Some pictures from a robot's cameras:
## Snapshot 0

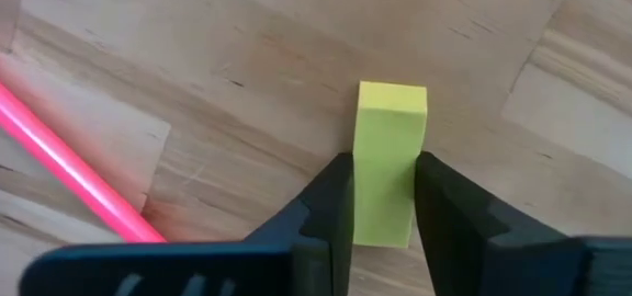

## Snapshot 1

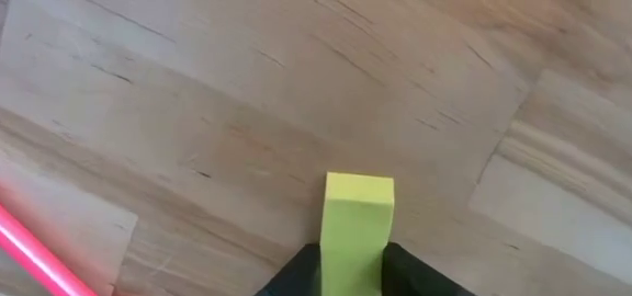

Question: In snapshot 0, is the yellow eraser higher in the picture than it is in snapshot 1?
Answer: Yes

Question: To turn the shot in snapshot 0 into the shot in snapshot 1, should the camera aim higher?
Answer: Yes

